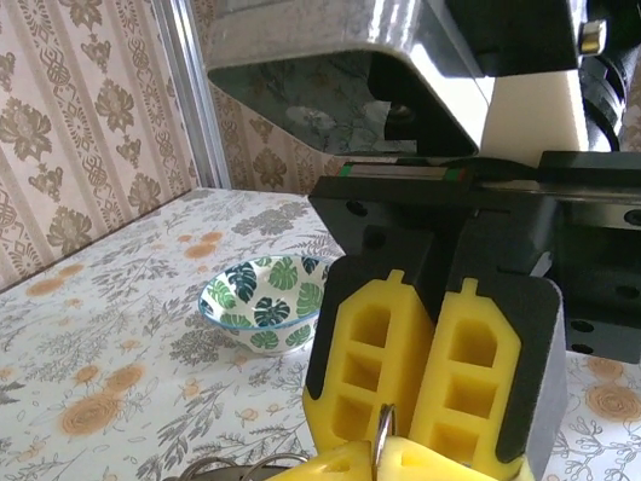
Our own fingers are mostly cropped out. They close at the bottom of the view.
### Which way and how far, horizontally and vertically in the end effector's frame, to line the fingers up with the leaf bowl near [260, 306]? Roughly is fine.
left: 0.11 m, down: 0.14 m

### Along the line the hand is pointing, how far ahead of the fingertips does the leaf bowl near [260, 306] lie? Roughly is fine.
0.33 m

